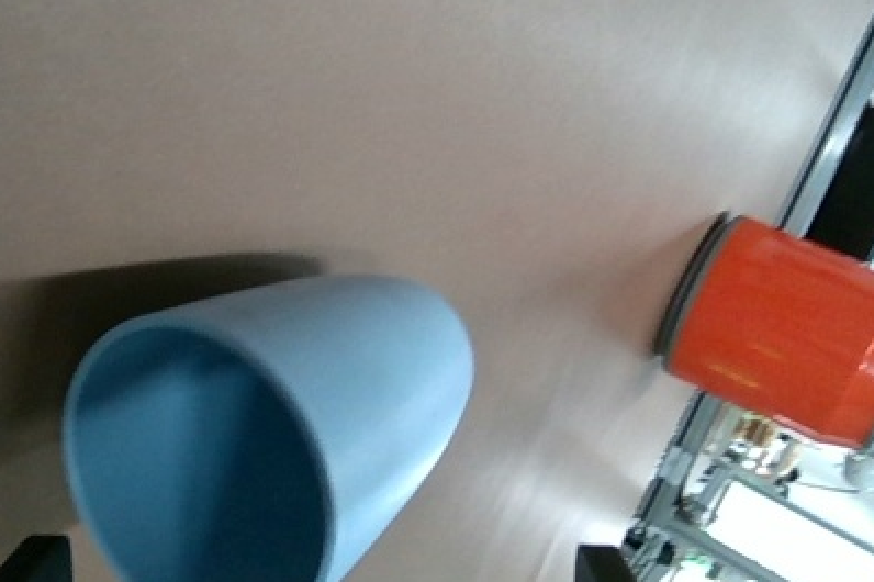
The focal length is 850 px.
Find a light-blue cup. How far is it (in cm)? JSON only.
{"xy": [255, 429], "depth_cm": 23.4}
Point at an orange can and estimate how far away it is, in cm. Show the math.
Position in the image: (782, 326)
Endpoints: (758, 411), (829, 251)
Size in pixels = √((829 - 758)² + (411 - 251)²) = 175 px
Physical size ≈ 16.4 cm
Depth = focal length × physical size / size in pixels = 850 × 16.4 / 175 = 79.7 cm
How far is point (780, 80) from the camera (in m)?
0.799
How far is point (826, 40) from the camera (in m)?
0.925
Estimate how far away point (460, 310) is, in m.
0.389
